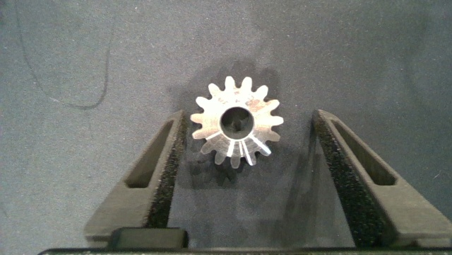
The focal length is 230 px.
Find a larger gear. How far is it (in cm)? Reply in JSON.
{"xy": [236, 120], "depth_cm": 11.4}
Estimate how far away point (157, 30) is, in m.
0.121
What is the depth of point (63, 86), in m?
0.125
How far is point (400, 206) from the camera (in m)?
0.069
